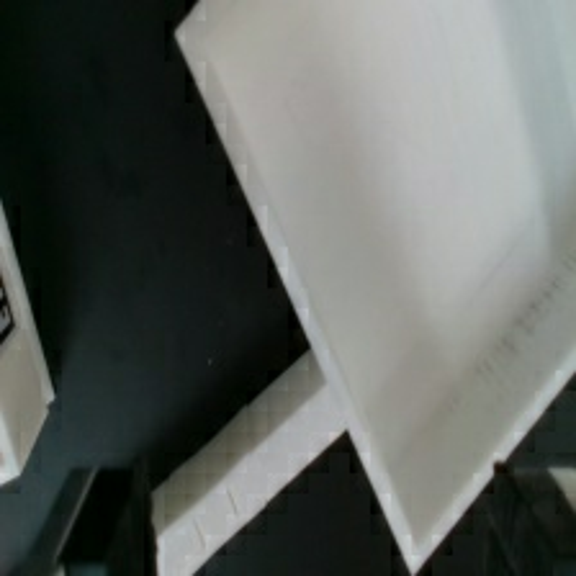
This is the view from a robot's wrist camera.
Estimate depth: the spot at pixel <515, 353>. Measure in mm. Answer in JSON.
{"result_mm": 141}
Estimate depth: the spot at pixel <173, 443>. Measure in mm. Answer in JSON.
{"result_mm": 240}
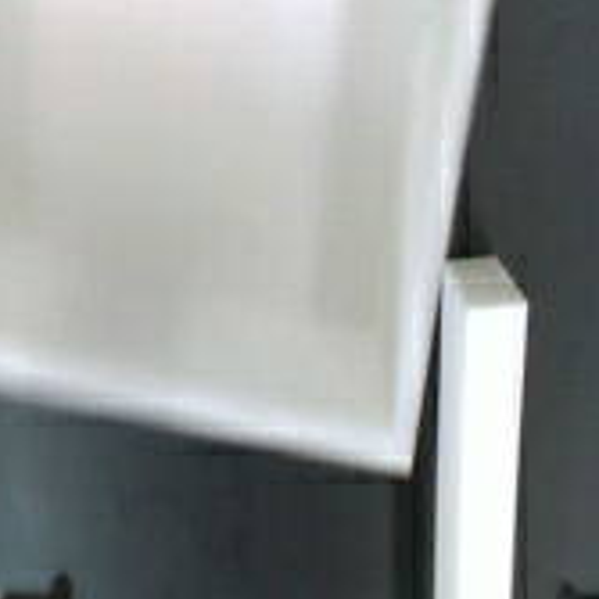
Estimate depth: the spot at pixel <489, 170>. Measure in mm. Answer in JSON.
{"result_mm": 223}
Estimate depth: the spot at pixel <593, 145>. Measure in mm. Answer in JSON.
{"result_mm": 224}
